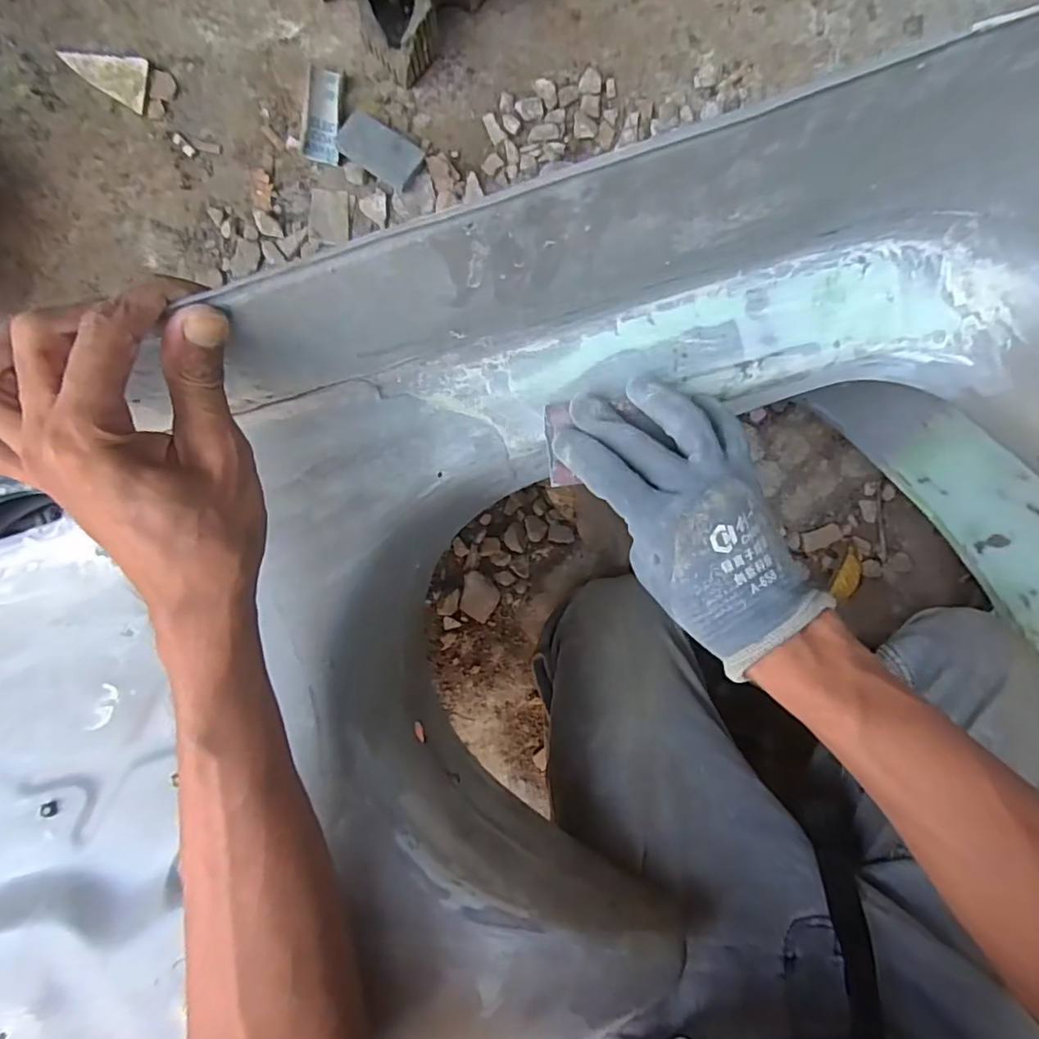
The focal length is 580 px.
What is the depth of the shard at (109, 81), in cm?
70.3
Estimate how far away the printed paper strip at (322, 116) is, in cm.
72.4
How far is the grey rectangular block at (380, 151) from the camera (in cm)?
72.3
